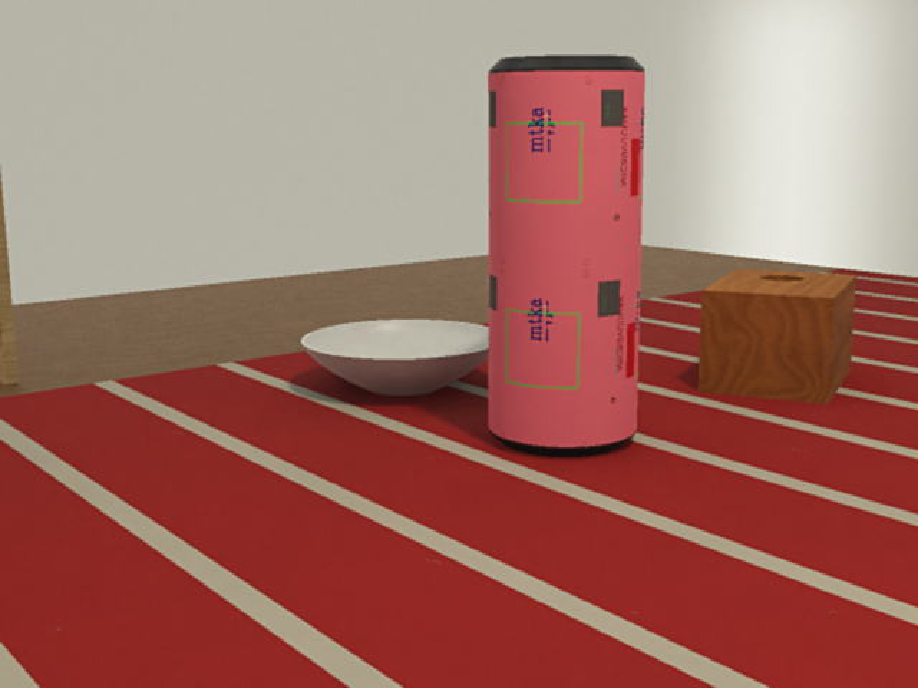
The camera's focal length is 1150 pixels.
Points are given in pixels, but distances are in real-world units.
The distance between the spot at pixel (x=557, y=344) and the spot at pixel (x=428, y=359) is 8 centimetres.
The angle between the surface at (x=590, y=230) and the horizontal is 90°.
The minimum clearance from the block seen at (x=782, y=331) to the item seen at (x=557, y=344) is 7 centimetres.
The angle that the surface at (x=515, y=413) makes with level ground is 90°.
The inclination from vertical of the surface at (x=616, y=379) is 0°.
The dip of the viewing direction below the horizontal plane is 12°.
